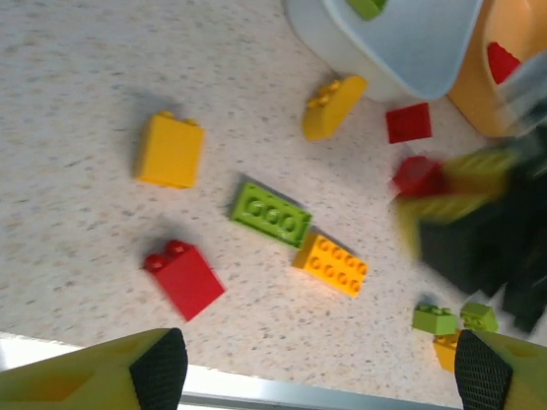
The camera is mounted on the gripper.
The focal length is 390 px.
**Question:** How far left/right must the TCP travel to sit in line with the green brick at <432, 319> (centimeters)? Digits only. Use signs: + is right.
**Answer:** 11.3

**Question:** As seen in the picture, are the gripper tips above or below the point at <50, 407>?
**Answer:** above

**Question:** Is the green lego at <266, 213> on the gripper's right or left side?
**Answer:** left

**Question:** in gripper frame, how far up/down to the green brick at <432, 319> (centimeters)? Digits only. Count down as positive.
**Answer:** 20.4

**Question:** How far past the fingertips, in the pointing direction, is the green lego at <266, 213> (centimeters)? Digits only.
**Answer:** 19.1

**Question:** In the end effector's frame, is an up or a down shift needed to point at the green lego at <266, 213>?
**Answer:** down

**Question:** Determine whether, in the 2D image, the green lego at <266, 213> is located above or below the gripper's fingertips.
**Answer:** above

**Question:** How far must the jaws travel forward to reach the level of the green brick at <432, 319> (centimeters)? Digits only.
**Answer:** 22.9

